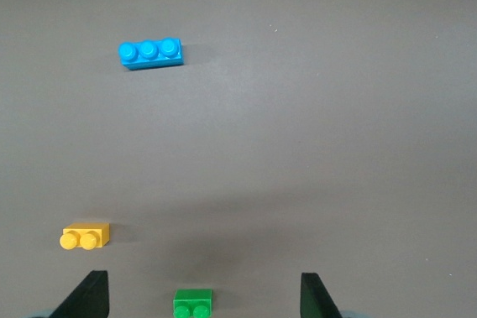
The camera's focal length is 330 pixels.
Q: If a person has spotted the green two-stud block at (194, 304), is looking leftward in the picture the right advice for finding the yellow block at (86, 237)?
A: yes
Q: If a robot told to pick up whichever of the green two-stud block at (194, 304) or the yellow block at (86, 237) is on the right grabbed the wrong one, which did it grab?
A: the yellow block
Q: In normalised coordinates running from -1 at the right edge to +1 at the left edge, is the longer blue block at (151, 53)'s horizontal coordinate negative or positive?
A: positive
